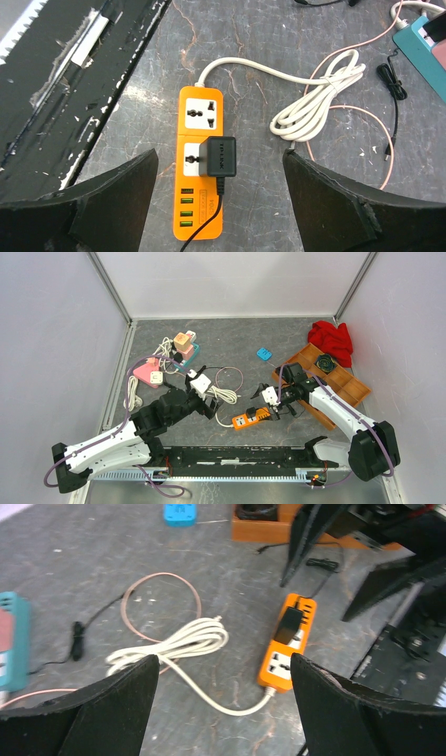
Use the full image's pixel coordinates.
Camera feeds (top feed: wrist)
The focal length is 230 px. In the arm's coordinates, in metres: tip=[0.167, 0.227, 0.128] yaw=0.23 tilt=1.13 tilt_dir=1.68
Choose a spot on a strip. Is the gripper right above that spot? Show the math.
Strip: at (199, 115)
Spot straight below the gripper: (204, 158)
Gap right in the image: about 0.002 m
Gap up in the image: about 0.050 m
Image right, in the arm's axes = (cos(yaw), sin(yaw)) = (cos(0.23), sin(0.23)) = (0.974, 0.228)
Image up, in the arm's axes = (-sin(yaw), cos(yaw)) = (-0.228, 0.974)
Move = gap right * image right + gap up * image up = 0.002 * (0.974, 0.228) + 0.050 * (-0.228, 0.974) = (-0.009, 0.049) m
Target = tip + move = (0.167, 0.227) + (-0.009, 0.049) = (0.158, 0.276) m
Length of the move = sqrt((-0.009)^2 + 0.049^2) = 0.050 m
Lined up (within 0.02 m)? 0.050 >= 0.02, so no
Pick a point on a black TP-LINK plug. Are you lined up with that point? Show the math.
Black TP-LINK plug: at (221, 156)
Spot straight below the gripper: (204, 158)
Gap right in the image: about 0.013 m
Gap up in the image: about 0.001 m
Image right, in the arm's axes = (cos(yaw), sin(yaw)) = (cos(0.23), sin(0.23)) = (0.974, 0.228)
Image up, in the arm's axes = (-sin(yaw), cos(yaw)) = (-0.228, 0.974)
Move = gap right * image right + gap up * image up = 0.013 * (0.974, 0.228) + 0.001 * (-0.228, 0.974) = (0.012, 0.004) m
Target = tip + move = (0.167, 0.227) + (0.012, 0.004) = (0.179, 0.231) m
Length of the move = sqrt(0.012^2 + 0.004^2) = 0.013 m
Lined up (within 0.02 m)? 0.013 < 0.02, so yes
